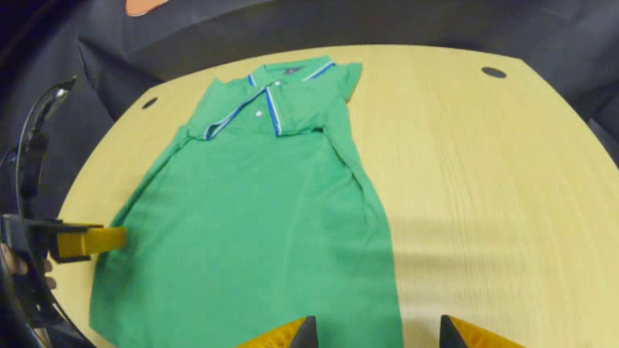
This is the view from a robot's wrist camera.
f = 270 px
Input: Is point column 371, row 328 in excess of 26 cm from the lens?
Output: no
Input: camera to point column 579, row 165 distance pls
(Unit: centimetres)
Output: 20.1 cm
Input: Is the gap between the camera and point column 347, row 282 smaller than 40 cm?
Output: yes
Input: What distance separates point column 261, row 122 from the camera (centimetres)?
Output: 36.7 cm
